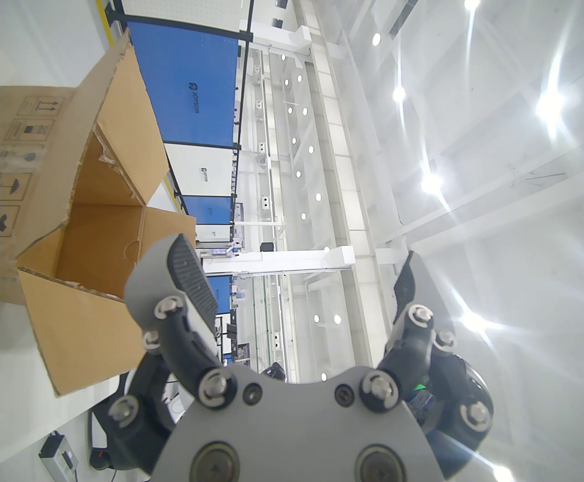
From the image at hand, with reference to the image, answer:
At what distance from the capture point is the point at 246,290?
7882 mm

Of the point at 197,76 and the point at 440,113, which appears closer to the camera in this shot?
the point at 197,76

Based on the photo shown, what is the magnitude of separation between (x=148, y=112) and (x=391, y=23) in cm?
638.8

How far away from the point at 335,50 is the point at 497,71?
4.788m

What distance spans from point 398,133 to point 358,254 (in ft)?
9.032

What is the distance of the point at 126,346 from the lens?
31.1 cm

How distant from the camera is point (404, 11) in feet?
13.343

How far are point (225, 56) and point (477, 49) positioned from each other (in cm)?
392.6

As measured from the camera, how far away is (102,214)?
47.2 cm

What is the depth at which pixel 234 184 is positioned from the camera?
3.833 meters

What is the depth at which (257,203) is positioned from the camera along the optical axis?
747.4 cm

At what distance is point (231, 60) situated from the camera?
198.2 cm

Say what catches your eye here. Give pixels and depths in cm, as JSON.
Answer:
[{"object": "box", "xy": [91, 219], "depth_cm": 46.4}]

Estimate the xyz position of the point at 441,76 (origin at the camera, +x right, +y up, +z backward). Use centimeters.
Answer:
(256.2, 295.1, -368.8)

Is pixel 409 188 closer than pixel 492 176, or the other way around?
pixel 492 176

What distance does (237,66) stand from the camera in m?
2.059

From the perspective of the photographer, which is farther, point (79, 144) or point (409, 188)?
point (409, 188)

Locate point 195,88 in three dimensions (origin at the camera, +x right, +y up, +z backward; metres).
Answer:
(-1.063, 1.573, -2.173)
